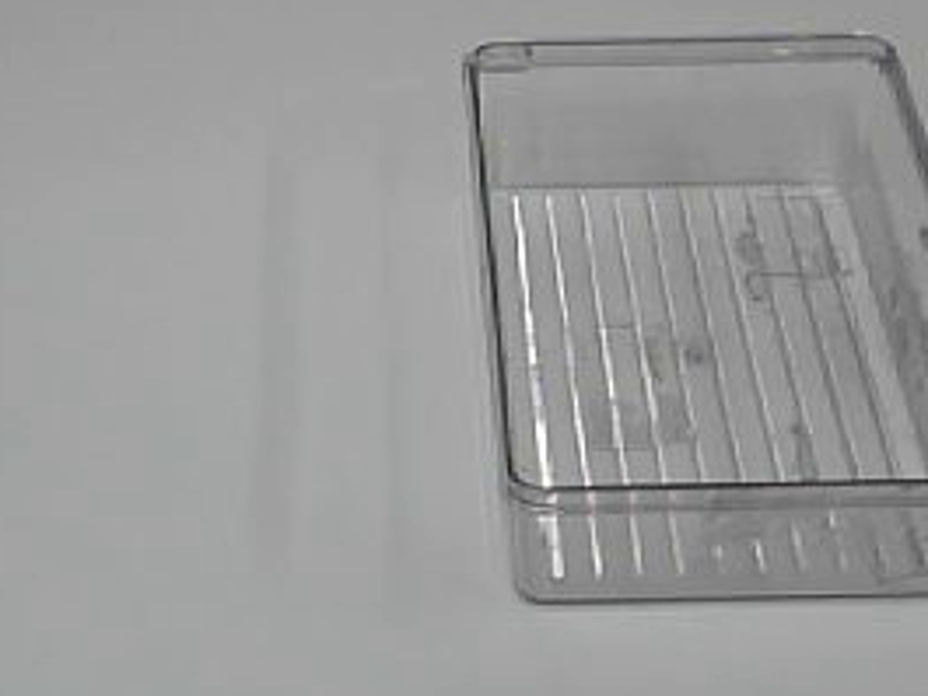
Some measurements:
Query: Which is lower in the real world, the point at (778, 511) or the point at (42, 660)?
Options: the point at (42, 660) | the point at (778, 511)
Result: the point at (42, 660)
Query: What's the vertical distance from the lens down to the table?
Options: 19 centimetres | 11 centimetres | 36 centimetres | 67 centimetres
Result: 36 centimetres
